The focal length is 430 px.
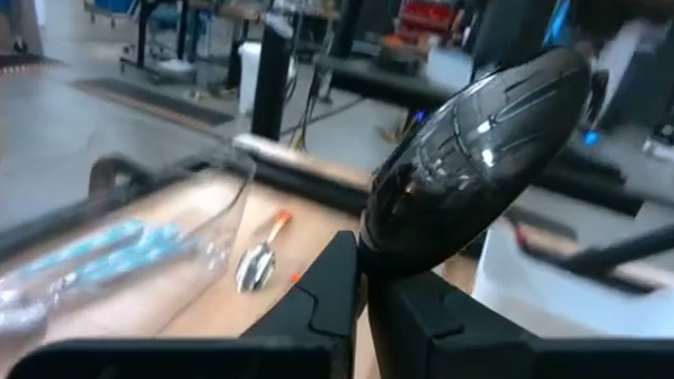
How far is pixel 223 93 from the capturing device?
4.35m

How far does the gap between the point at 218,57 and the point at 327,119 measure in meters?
1.52

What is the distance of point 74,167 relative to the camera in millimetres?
2337

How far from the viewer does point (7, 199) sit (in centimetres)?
190.3

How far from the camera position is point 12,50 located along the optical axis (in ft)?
13.14

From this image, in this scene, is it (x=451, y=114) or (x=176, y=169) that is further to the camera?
(x=176, y=169)

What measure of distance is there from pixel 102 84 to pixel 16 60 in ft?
3.03

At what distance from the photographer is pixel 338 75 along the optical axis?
95.2 centimetres

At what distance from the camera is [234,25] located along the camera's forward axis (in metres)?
4.70

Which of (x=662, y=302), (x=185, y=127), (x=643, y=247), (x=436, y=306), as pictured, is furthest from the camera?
(x=185, y=127)

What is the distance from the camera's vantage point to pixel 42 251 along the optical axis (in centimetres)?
37.3

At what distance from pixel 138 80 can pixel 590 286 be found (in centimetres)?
447.7

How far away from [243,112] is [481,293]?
3.79 m

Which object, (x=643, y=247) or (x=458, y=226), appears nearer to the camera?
(x=458, y=226)

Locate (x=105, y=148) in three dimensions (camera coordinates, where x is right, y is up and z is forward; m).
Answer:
(-1.475, 0.258, 2.635)

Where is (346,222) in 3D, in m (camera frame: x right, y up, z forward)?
(0.013, -0.043, 0.570)

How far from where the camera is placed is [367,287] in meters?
0.09

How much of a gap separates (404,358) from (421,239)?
0.070ft

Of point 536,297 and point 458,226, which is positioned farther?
point 536,297

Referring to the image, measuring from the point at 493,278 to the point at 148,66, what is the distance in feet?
15.13

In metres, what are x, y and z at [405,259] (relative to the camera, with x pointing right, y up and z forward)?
(0.013, -0.013, 0.083)

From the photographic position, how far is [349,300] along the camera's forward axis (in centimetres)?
7.0

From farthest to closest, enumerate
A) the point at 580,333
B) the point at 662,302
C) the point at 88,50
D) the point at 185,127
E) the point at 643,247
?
the point at 88,50 → the point at 185,127 → the point at 643,247 → the point at 662,302 → the point at 580,333
